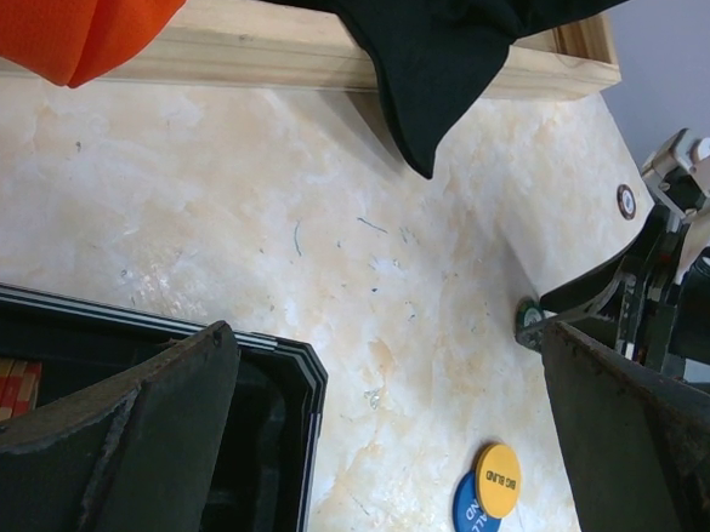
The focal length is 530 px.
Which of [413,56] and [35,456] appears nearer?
[35,456]

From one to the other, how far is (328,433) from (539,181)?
29.6 cm

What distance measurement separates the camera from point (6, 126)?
8.13 inches

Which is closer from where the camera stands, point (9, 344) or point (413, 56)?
point (9, 344)

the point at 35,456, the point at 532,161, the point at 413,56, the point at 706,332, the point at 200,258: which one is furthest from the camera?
the point at 532,161

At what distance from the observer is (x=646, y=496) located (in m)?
0.086

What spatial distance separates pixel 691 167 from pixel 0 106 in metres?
0.316

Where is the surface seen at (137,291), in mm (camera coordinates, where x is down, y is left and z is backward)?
(11, 92, -228)

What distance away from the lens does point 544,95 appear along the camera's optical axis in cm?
44.6

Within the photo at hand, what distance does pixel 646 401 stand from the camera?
86 millimetres

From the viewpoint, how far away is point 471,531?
330mm

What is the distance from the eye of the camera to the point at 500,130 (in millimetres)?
422

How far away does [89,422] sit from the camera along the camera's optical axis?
0.267 ft

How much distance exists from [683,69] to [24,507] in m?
0.714

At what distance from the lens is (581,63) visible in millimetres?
417

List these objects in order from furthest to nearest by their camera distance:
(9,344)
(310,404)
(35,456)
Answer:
(310,404) > (9,344) > (35,456)

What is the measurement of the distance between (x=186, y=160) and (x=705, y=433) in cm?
23.2

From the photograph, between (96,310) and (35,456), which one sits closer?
(35,456)

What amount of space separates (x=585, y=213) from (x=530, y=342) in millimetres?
177

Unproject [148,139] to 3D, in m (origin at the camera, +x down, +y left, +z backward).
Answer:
(-0.056, 0.092, -0.240)

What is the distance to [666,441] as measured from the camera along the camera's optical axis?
0.079 m

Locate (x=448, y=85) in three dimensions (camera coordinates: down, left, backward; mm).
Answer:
(-108, -56, -311)

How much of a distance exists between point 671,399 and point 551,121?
44.2 centimetres
